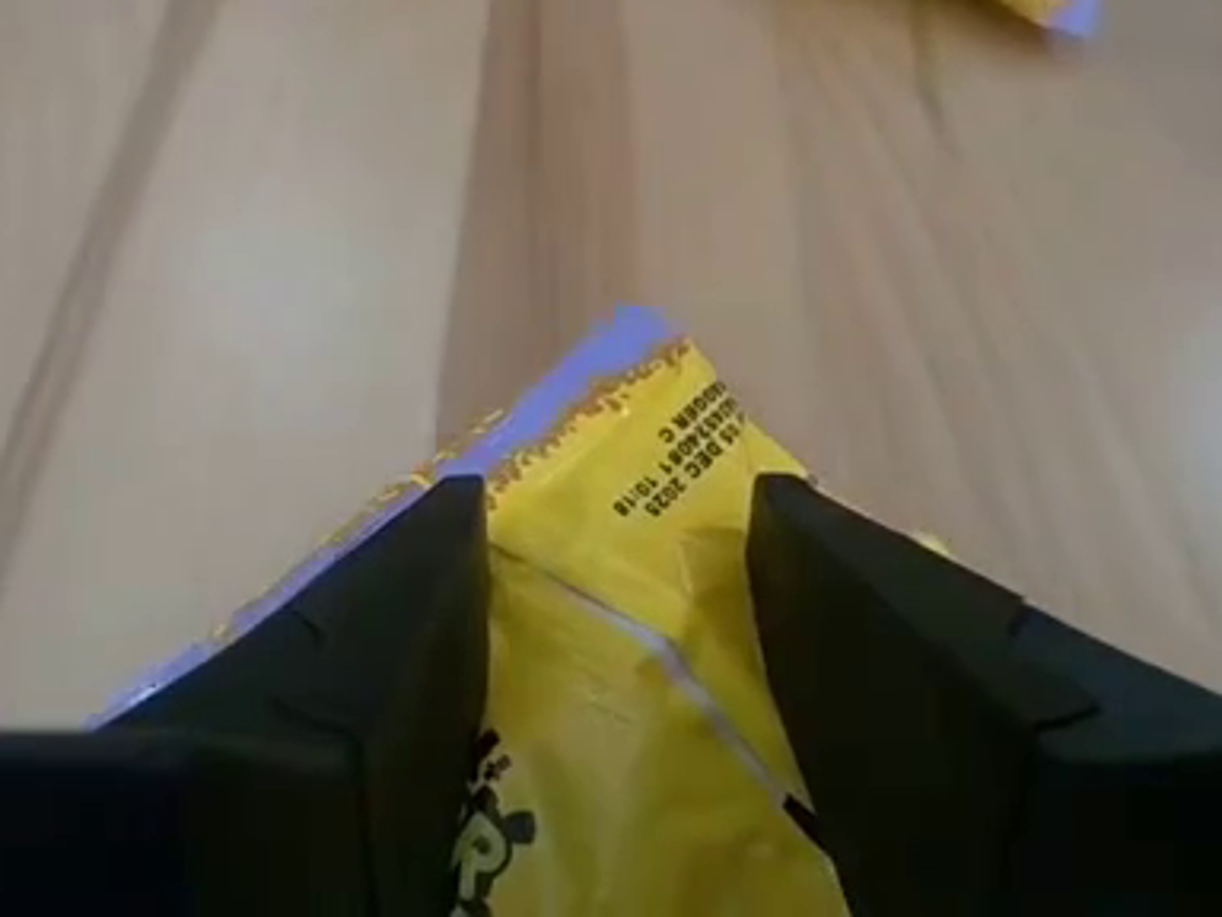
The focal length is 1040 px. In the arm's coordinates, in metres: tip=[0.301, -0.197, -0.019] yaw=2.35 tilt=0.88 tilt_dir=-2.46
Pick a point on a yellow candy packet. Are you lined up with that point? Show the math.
Yellow candy packet: at (606, 520)
Where the gripper would land if it went straight down: (616, 534)
Gap right in the picture ≈ -0.003 m
Gap up in the picture ≈ -0.001 m
Picture right, in the arm's axes = (cos(yaw), sin(yaw)) = (cos(2.35), sin(2.35)) = (-0.703, 0.711)
Picture up, in the arm's axes = (-sin(yaw), cos(yaw)) = (-0.711, -0.703)
Move = gap right × picture right + gap up × picture up = -0.003 × (-0.703, 0.711) + (-0.001) × (-0.711, -0.703) = (0.003, -0.001) m
Goal = tip + move = (0.301, -0.197) + (0.003, -0.001) = (0.304, -0.198) m
Length of the move = √(0.003² + (-0.001)²) = 0.003 m
Lined up (within 0.02 m)? 0.003 < 0.02, so yes
